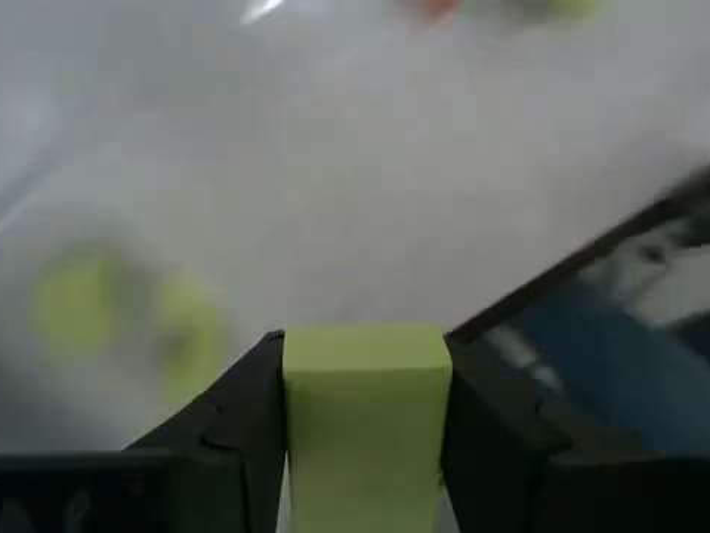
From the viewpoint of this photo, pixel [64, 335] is two hundred thirty-seven millimetres away.
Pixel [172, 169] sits two hundred nineteen millimetres from the camera.
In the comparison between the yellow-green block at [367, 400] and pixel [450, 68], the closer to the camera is the yellow-green block at [367, 400].
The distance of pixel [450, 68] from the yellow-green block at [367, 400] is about two hundred seven millimetres.
